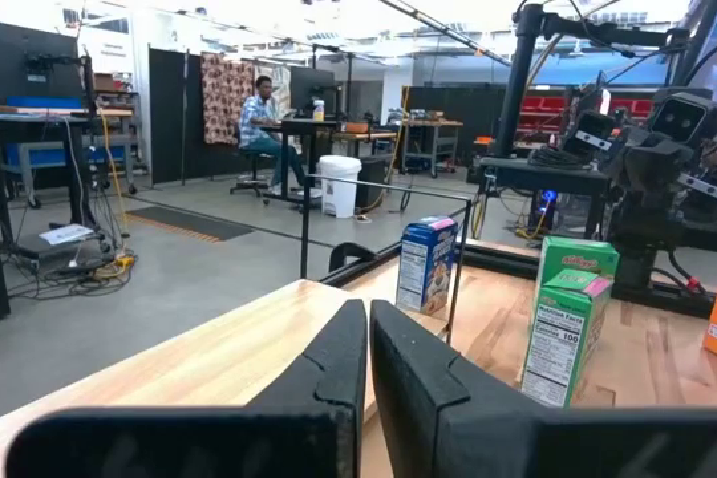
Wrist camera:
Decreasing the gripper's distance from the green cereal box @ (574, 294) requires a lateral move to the right.
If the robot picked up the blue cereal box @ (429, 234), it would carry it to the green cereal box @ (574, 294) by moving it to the right in the frame.
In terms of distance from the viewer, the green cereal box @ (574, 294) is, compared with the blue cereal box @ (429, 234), closer.
